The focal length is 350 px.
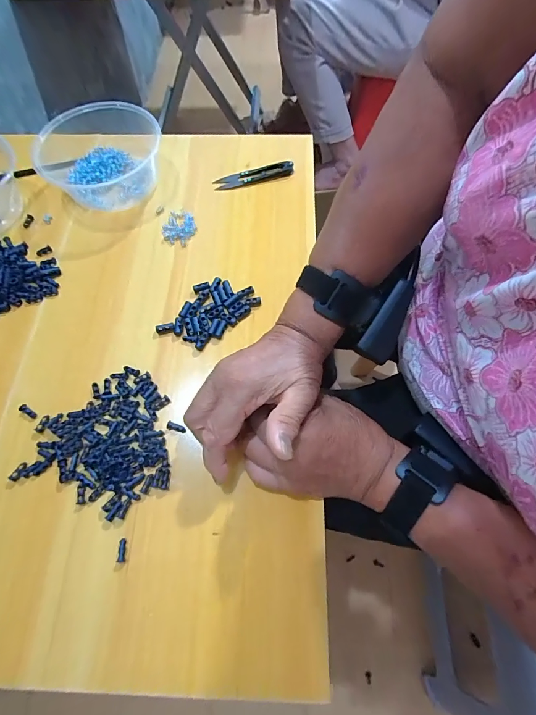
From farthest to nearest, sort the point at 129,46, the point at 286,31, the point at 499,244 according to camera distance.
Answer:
the point at 129,46
the point at 286,31
the point at 499,244

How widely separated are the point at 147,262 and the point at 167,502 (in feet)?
0.870

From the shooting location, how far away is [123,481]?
0.299 m

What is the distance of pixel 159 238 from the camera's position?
16.26 inches

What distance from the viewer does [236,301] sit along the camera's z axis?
1.212 ft

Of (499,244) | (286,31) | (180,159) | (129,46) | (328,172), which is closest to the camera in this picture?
(499,244)

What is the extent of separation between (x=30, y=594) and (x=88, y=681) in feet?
0.245

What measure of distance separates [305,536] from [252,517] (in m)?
0.046

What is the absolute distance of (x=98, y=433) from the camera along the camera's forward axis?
316mm

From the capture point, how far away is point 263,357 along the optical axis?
0.273 meters

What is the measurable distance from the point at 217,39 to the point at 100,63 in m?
0.509

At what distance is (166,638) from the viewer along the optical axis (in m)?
0.259

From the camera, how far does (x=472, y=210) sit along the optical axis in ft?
0.628

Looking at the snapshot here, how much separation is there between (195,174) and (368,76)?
0.682m

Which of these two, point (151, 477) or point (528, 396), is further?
point (151, 477)

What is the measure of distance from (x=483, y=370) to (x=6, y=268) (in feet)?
1.537

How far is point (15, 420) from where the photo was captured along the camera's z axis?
323 millimetres

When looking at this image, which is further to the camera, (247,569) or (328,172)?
(328,172)

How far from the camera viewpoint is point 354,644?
653 mm

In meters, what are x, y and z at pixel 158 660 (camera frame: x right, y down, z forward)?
(-0.080, 0.221, 0.254)

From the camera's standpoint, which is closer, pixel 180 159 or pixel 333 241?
pixel 333 241

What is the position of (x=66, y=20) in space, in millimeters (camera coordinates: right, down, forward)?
(-623, -1043, 1072)

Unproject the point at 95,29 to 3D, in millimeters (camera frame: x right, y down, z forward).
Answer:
(-570, -1085, 1147)
